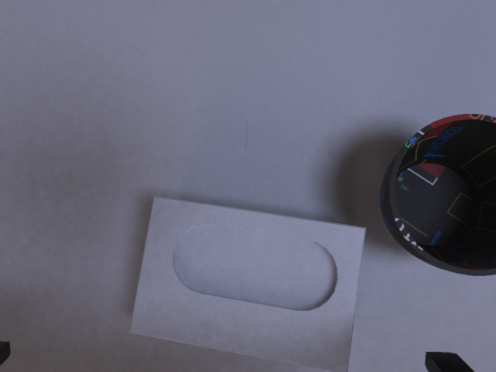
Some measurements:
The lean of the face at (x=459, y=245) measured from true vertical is 17 degrees.
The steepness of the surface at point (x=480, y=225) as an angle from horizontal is 74 degrees.
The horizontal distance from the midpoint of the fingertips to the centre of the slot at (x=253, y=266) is 0.02 m.
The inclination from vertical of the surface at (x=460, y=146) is 11 degrees.
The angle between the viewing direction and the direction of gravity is 9 degrees.
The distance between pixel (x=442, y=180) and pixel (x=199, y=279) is 0.10 m.
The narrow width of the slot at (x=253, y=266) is 0.02 m.
